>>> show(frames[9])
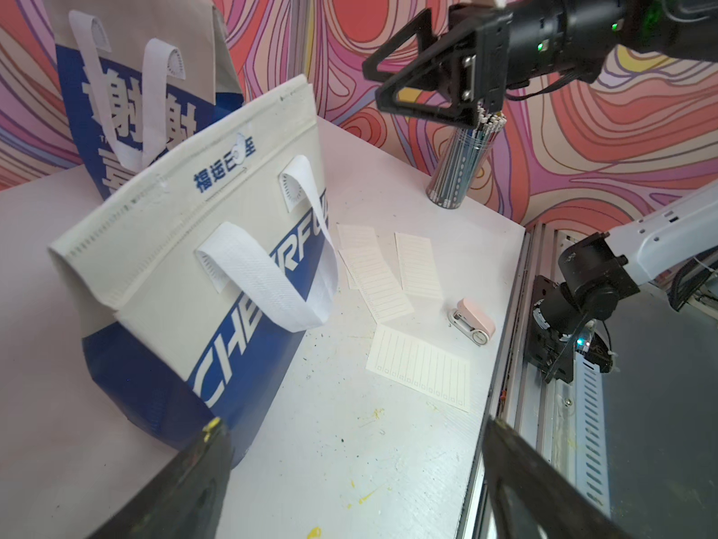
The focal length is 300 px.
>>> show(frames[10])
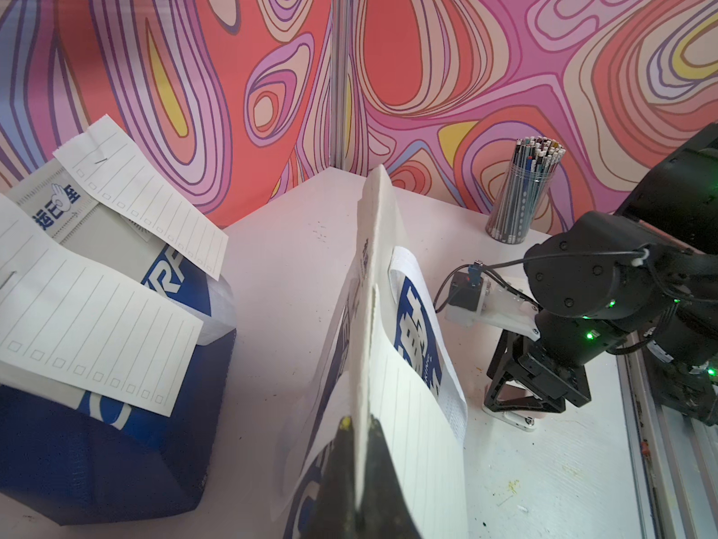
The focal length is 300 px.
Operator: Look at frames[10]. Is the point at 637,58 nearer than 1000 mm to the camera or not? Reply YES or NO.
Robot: YES
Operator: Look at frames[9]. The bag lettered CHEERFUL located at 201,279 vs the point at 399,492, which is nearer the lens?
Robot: The bag lettered CHEERFUL located at 201,279
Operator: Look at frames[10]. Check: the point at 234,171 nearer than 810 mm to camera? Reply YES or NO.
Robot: YES
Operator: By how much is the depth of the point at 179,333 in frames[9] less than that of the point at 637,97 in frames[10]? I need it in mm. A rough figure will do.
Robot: 404 mm
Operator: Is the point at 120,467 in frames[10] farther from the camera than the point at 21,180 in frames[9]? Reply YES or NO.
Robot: NO
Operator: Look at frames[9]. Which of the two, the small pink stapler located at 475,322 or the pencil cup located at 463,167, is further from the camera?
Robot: The pencil cup
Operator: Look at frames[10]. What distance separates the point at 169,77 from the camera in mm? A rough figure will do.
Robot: ~463 mm
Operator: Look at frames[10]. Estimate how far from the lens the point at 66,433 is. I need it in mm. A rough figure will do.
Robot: ~186 mm
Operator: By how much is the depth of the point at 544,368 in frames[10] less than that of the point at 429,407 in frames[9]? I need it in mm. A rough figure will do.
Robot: 82 mm
